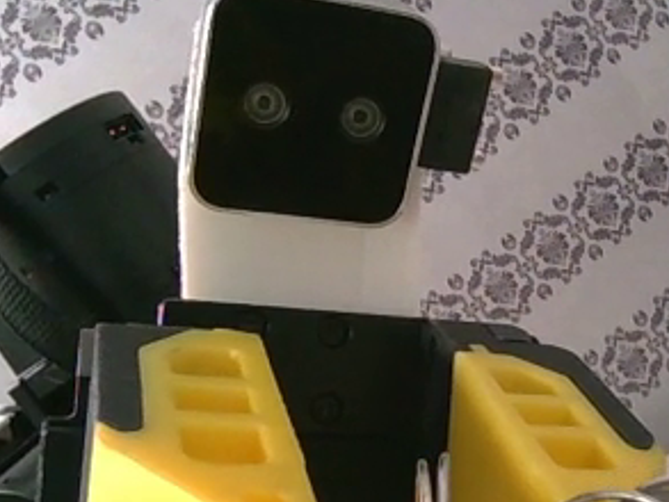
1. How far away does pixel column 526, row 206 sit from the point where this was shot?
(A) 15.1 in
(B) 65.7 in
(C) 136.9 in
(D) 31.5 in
(D) 31.5 in
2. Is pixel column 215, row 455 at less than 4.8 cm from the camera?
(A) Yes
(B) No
(B) No
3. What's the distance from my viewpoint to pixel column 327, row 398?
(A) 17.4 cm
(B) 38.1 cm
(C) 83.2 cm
(A) 17.4 cm
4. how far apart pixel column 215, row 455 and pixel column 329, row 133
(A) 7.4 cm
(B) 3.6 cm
(A) 7.4 cm
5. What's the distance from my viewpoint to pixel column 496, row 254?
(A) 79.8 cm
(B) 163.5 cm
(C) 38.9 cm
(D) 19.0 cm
(A) 79.8 cm
